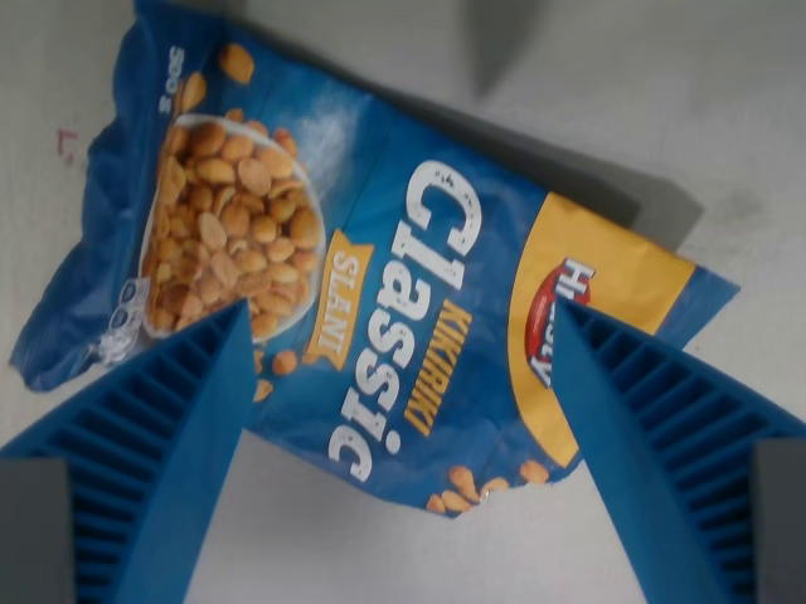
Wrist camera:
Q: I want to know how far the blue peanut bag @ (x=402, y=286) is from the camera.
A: 27.6 cm.
